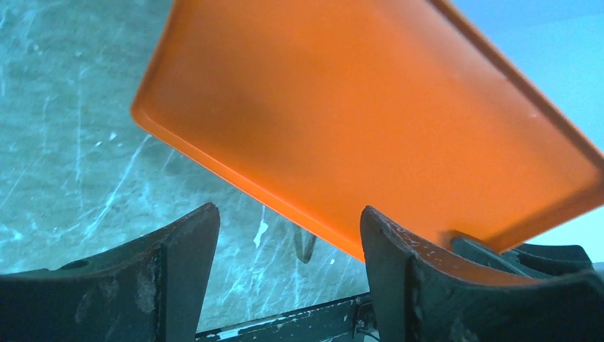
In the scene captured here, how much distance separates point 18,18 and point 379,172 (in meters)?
0.30

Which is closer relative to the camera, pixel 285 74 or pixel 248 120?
pixel 285 74

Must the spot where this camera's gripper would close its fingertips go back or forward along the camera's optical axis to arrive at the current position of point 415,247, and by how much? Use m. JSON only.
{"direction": "back", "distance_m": 0.058}

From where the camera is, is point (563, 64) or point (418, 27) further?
point (563, 64)

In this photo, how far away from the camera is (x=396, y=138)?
229 mm

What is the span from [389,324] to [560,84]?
2.984ft

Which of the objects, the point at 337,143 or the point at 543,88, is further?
the point at 543,88

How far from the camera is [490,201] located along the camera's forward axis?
247 mm

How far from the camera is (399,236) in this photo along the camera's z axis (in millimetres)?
101

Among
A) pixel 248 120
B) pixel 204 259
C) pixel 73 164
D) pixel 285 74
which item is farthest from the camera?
pixel 73 164

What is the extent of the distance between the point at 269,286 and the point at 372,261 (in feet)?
1.14

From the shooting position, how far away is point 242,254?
0.40m

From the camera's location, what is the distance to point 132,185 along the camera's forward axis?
0.30 metres

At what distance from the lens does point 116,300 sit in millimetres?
68

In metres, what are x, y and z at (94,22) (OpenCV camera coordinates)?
(-0.177, -0.129, 0.260)

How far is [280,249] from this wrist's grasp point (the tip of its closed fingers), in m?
0.31

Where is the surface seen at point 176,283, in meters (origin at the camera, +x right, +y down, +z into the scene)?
(-0.041, 0.036, 0.100)

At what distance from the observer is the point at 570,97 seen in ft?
2.35

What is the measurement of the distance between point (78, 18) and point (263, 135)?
18.4 cm

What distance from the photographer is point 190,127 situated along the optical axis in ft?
0.79

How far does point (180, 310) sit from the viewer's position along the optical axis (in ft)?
0.34

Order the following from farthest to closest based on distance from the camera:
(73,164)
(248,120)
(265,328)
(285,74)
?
1. (265,328)
2. (73,164)
3. (248,120)
4. (285,74)

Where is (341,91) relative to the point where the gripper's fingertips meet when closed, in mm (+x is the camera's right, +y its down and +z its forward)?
(34, -74, 66)

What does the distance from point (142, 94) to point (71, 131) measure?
3.24 inches

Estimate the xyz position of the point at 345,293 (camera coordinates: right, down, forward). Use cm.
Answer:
(8.3, 22.6, 57.3)

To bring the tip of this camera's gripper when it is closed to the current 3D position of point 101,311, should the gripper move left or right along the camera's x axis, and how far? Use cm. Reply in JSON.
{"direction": "left", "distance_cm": 3.5}

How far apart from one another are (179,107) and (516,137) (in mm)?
245
